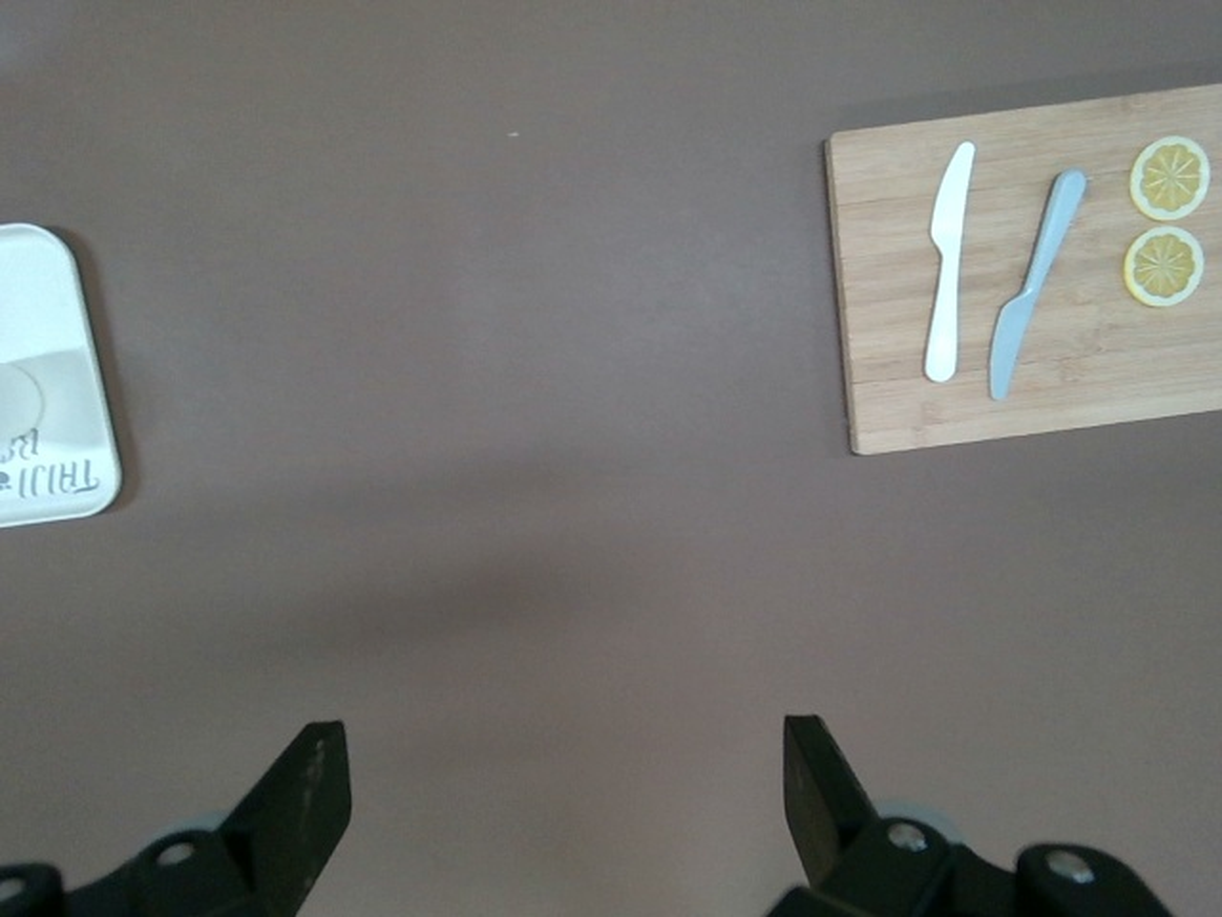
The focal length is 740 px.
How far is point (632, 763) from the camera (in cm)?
60.2
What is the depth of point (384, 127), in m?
0.54
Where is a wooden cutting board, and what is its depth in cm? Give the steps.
Pixel: (1104, 358)
Endpoints: (1017, 109), (1056, 428)
Apparent span = √((1056 - 1017)² + (428 - 109)²) = 321 px
True span ≈ 23.6 cm
Distance = focal length · true span / apparent span = 740 · 23.6 / 321 = 54.4 cm
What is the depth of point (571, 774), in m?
0.60
